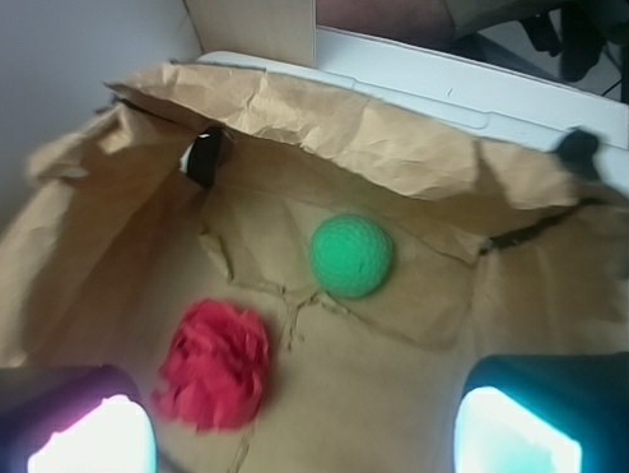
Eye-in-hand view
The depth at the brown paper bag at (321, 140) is 12.1 centimeters.
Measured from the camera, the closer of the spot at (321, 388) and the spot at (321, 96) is the spot at (321, 96).
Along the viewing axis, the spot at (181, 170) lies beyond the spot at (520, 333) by 3.0 centimeters.
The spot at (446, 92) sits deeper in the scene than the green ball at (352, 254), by 5.9 centimeters.
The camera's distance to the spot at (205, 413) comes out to 16.5 centimeters.
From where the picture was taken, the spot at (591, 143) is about 10.6 centimeters away.
